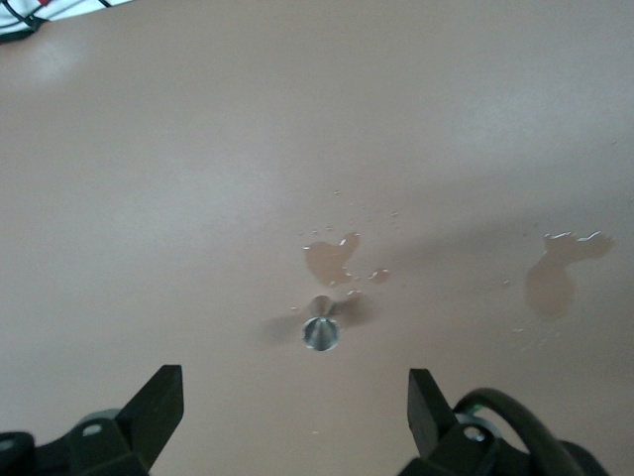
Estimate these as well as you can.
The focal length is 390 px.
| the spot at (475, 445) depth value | 10.1 cm |
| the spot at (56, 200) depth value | 60.7 cm |
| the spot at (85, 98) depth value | 58.6 cm |
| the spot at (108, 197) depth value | 60.5 cm |
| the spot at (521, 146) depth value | 57.8 cm |
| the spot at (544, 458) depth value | 9.3 cm |
